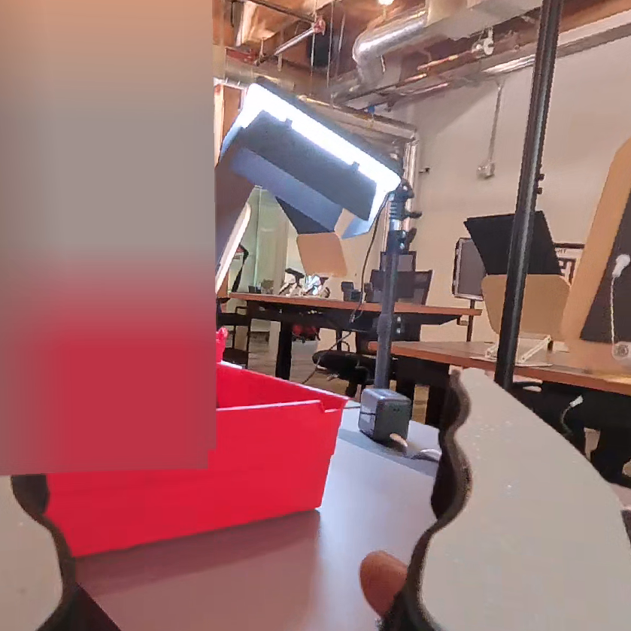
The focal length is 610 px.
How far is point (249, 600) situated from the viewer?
353 mm

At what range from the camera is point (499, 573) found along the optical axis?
0.076 meters

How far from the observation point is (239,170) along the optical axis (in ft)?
3.887

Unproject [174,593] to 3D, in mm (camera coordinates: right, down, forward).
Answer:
(-91, 177, 350)

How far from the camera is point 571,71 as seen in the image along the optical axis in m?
5.473

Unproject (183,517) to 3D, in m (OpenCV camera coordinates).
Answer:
(-0.103, 0.155, 0.428)

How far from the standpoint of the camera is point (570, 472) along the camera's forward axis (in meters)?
0.097

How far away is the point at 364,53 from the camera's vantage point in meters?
5.009

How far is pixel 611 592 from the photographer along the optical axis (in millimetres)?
76

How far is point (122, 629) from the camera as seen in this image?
30.4 cm

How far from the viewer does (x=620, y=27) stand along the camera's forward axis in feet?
16.305
